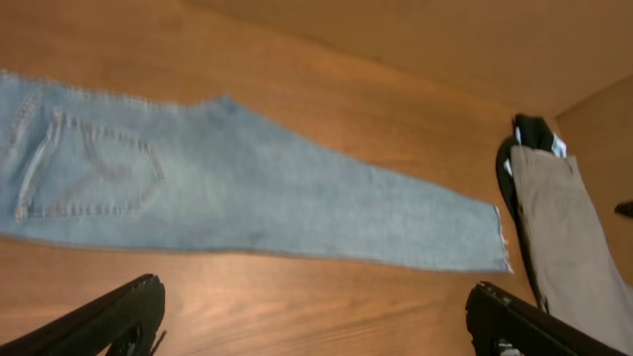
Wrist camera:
[request] If a vertical line through the gripper splits the frame and I delete the piece lacking the denim at <135, 173>, is it the left or right piece that gets deleted?
[reply] right
[request] Camera's-eye view: which sideways move, right or left, would carry the gripper clear of the pocket at <93, 176>?
[reply] right
